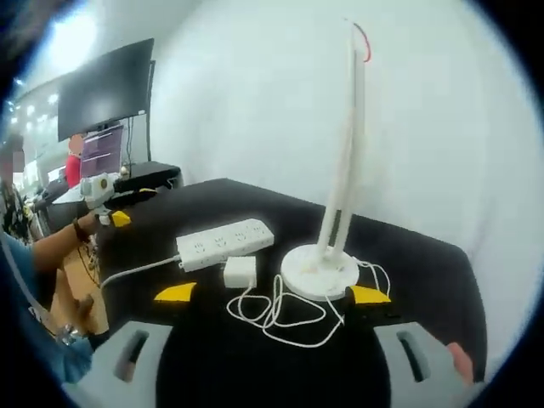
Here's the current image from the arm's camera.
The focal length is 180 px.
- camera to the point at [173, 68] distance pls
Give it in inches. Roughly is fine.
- 46 in or so.
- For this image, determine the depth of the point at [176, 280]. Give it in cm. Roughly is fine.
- It's about 26 cm away.
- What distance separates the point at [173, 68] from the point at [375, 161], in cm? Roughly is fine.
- Straight line: 192 cm.
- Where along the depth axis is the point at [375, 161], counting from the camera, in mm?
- Maybe 474 mm.
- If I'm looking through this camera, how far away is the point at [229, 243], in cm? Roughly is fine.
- I'd say 34 cm.
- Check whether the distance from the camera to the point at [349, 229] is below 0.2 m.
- No.
